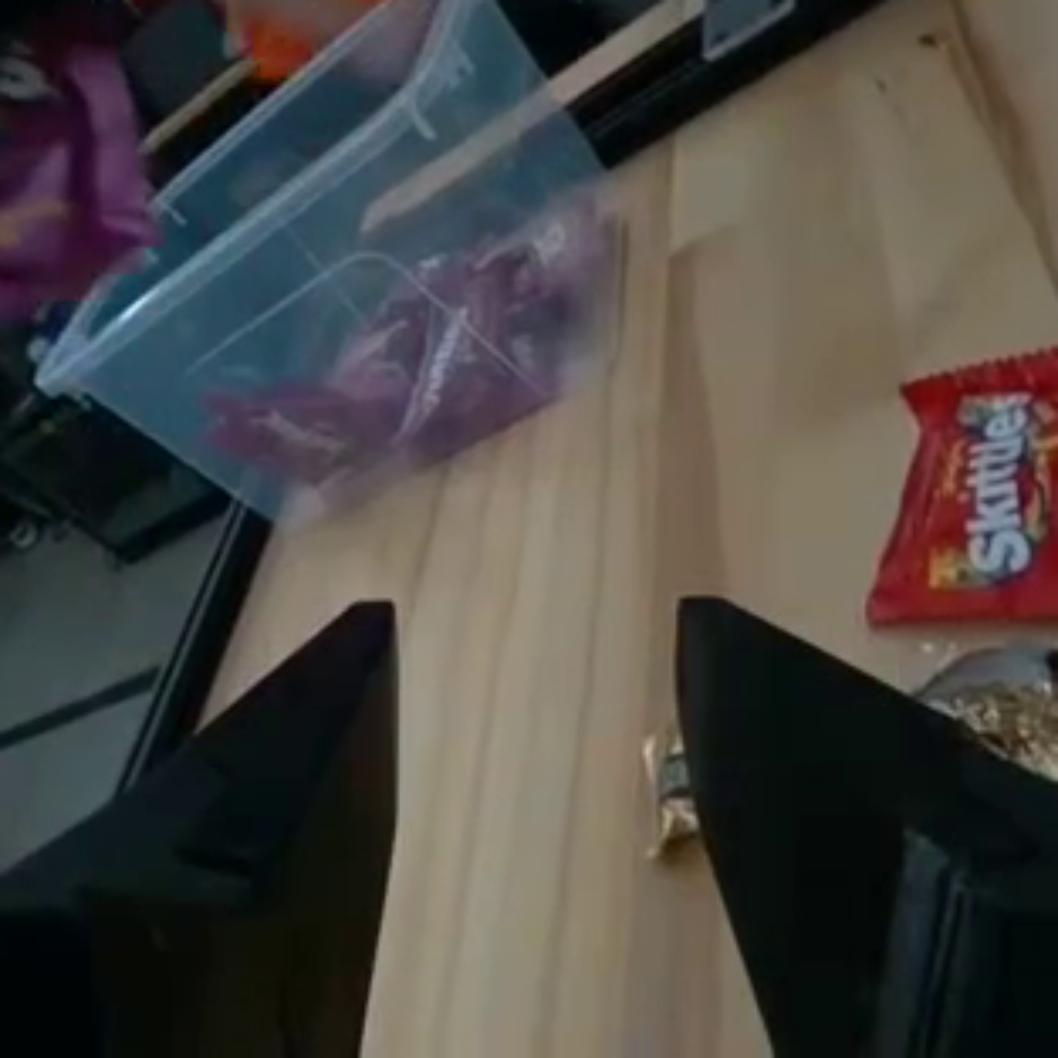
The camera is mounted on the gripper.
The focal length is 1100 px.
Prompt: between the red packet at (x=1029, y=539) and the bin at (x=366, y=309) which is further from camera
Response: Comparing how far the red packet at (x=1029, y=539) and the bin at (x=366, y=309) are from the camera, the farther is the bin.

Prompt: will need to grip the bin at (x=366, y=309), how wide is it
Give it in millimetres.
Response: The bin at (x=366, y=309) is roughly 247 millimetres across.

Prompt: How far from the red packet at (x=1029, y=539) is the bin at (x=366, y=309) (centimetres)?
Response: Going straight from the bin at (x=366, y=309) to the red packet at (x=1029, y=539) covers 27.3 centimetres.

